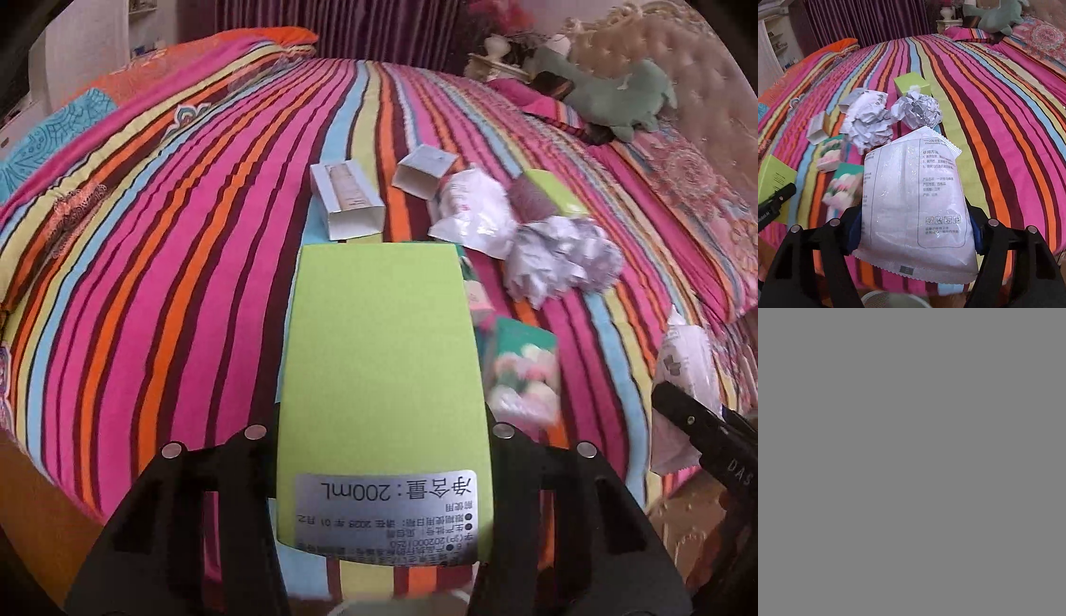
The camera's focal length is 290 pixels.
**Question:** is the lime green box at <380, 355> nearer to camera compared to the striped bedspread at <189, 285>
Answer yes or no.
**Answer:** Yes

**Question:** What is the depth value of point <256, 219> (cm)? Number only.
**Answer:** 23.7

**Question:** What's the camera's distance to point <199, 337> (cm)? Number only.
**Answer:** 16.9

